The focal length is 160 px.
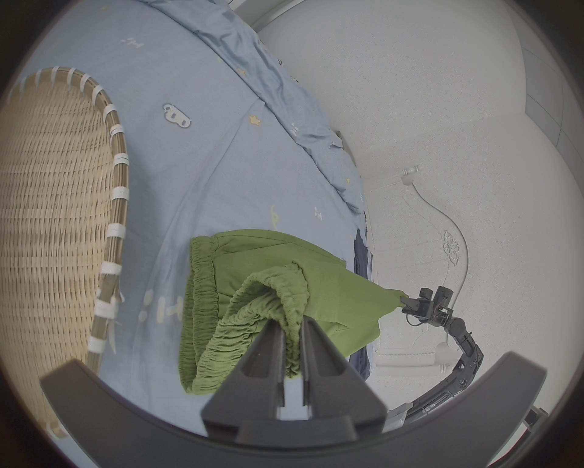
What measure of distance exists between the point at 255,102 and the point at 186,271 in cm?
42.8

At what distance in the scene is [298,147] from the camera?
0.476 metres

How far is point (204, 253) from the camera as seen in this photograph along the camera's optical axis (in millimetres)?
161

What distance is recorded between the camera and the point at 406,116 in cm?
107.2

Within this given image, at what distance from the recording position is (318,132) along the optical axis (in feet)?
1.725

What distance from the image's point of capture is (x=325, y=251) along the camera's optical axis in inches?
16.62

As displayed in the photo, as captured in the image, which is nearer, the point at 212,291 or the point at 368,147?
the point at 212,291

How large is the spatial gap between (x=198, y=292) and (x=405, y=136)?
201.6cm

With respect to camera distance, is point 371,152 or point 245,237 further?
point 371,152

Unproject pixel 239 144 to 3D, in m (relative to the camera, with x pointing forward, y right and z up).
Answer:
(0.263, -0.099, 0.168)

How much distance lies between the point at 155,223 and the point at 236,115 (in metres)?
0.270

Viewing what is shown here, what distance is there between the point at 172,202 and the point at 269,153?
25.0 cm

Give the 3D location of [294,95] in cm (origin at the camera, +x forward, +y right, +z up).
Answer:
(41.6, 0.8, 45.8)

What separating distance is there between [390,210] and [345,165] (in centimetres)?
62.5

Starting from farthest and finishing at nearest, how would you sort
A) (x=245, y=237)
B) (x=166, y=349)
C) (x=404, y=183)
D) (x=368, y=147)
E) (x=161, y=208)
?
(x=368, y=147), (x=404, y=183), (x=245, y=237), (x=161, y=208), (x=166, y=349)

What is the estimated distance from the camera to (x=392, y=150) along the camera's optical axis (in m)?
1.307

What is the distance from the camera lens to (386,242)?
1.003 m

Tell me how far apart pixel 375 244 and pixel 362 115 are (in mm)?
1193

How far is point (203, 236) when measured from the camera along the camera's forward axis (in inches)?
6.66

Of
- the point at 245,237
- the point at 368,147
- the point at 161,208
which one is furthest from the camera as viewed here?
the point at 368,147

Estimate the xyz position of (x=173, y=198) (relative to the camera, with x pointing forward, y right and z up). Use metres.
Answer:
(0.156, -0.138, 0.042)

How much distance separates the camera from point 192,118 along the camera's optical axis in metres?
0.187

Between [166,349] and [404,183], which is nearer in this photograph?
[166,349]
